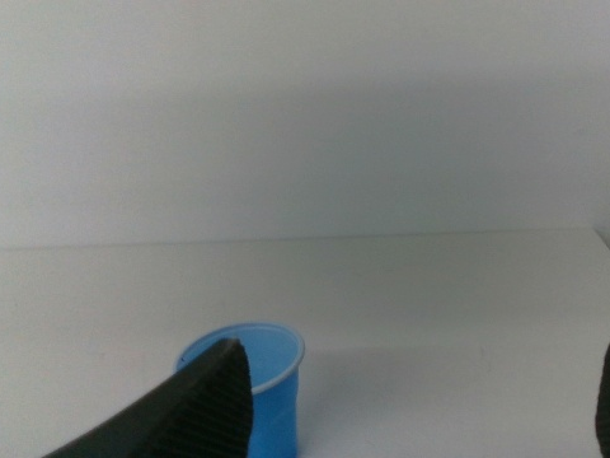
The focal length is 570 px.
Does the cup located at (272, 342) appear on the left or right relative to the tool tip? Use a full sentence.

In the photo, the cup located at (272, 342) is found to the left of the gripper.

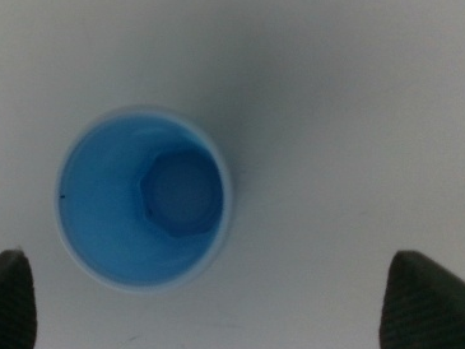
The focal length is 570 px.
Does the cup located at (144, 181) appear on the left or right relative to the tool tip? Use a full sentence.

In the photo, the cup located at (144, 181) is found to the left of the gripper.

